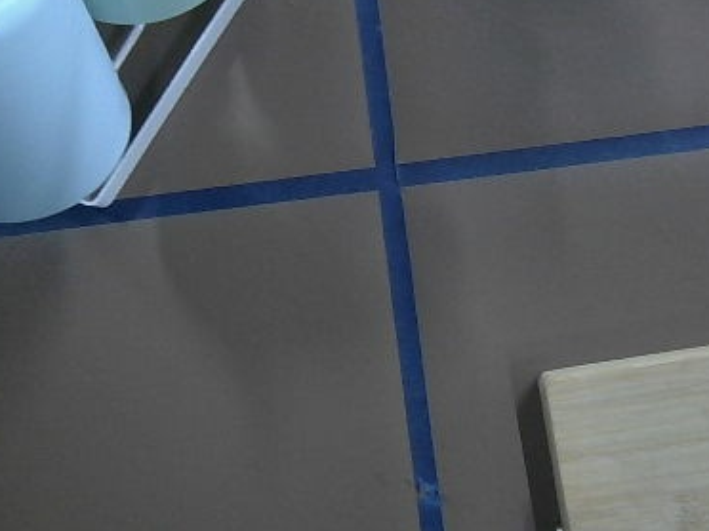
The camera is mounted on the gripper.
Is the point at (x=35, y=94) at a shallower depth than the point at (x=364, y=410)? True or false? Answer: true
